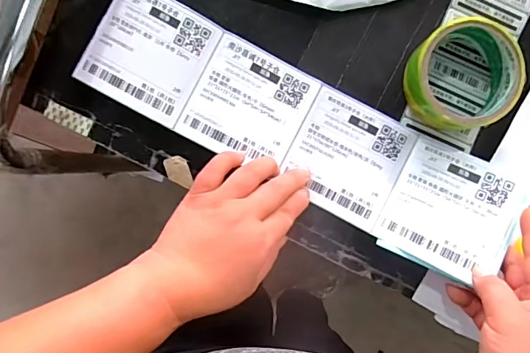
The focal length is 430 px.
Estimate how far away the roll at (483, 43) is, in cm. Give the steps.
Edge pixels: (403, 73), (526, 73)
Physical span ~ 10.8 cm
Span in the image = 526 - 403 = 123 px
Depth = focal length * physical span / span in the image = 430 * 10.8 / 123 = 37.8 cm
